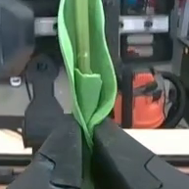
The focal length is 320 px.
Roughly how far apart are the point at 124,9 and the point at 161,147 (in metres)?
0.565

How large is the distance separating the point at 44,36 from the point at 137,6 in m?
0.064

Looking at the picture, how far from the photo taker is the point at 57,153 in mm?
76

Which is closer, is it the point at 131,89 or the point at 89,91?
the point at 89,91

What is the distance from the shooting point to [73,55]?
0.104 m

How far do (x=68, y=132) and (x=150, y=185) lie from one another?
1.25 inches

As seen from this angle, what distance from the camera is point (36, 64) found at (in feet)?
0.697

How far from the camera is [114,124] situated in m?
0.098

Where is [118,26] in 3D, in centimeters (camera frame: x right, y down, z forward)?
(1.4, -4.1, 19.0)

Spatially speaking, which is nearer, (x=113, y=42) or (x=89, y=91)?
(x=89, y=91)

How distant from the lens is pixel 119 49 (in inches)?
7.72

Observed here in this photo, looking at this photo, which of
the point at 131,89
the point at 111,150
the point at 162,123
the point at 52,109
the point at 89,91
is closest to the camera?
the point at 111,150

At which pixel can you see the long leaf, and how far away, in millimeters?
(84, 43), 104 millimeters

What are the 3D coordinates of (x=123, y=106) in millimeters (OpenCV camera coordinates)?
(163, 65, 1862)

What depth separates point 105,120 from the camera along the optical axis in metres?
0.102

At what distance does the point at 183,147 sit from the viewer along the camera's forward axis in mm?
733

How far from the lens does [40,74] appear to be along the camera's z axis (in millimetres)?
218

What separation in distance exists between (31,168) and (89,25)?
5.7 centimetres
